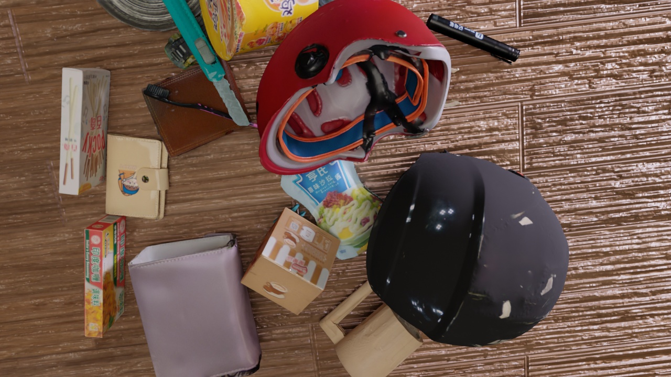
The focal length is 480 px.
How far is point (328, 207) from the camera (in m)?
0.659
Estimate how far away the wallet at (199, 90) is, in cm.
64.9
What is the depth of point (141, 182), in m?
0.660
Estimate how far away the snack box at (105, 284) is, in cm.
67.5
